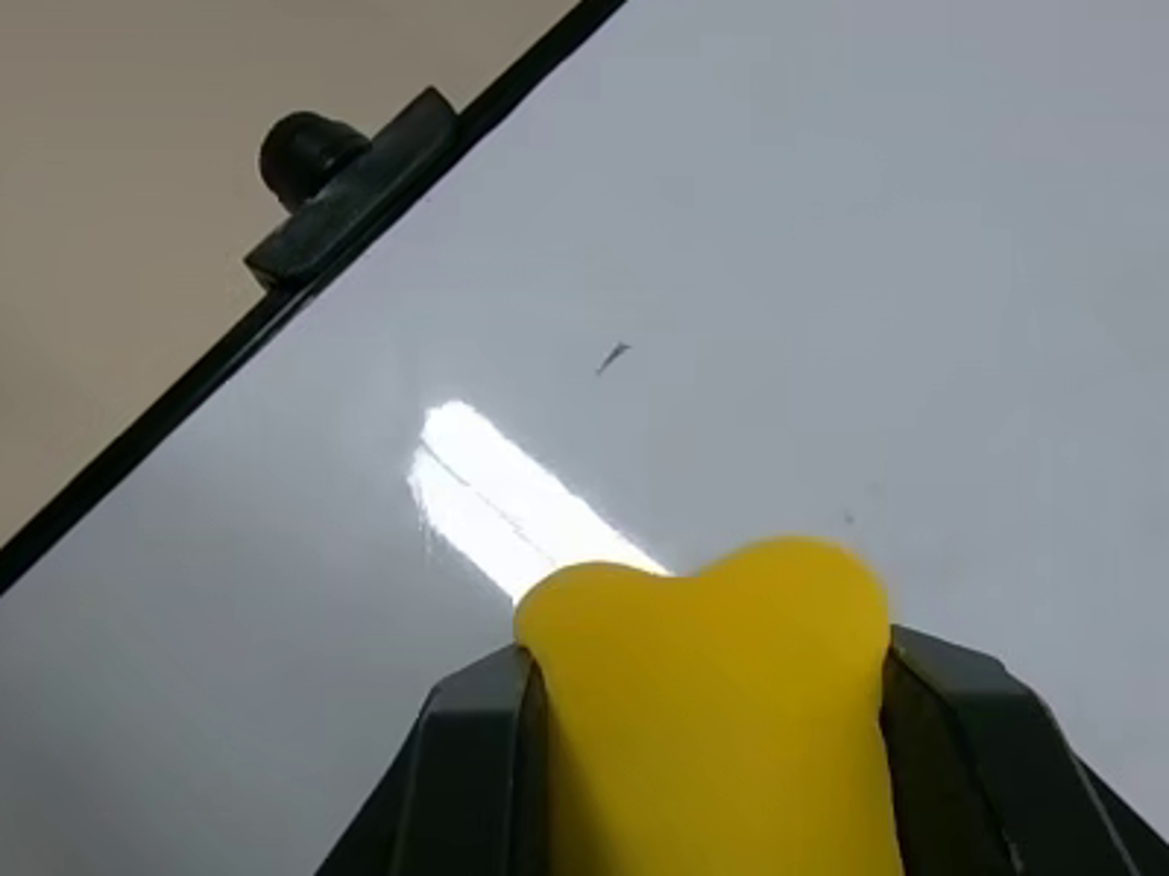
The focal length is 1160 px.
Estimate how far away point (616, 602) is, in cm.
9.9
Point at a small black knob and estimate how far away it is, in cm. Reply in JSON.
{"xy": [303, 150], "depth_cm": 14.2}
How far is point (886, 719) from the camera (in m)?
0.092
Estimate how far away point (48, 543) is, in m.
0.132
